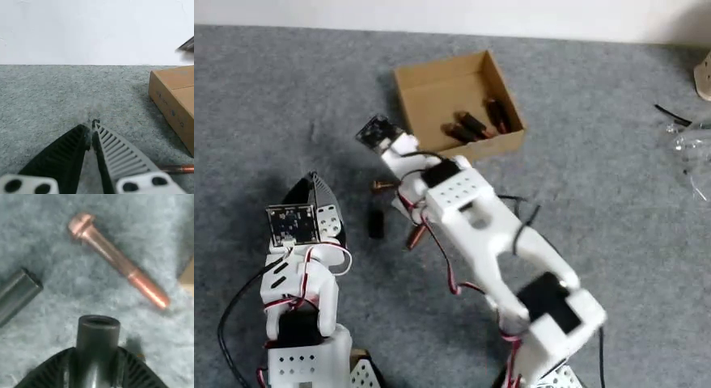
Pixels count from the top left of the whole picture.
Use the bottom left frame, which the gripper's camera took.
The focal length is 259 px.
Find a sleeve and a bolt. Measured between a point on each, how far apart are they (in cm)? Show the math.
Sleeve: at (97, 333), depth ≈ 10.6 cm
Bolt: at (114, 260), depth ≈ 14.9 cm
Offset across the image ≈ 3.8 cm
Depth offset = 14.9 - 10.6 = 4.3 cm
Straight-line distance = sqrt(offset across the image^2 + depth offset^2) = sqrt(3.8^2 + 4.3^2) = 5.7 cm
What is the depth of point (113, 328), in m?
0.109
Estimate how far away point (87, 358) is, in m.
0.110
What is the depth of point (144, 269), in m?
0.159
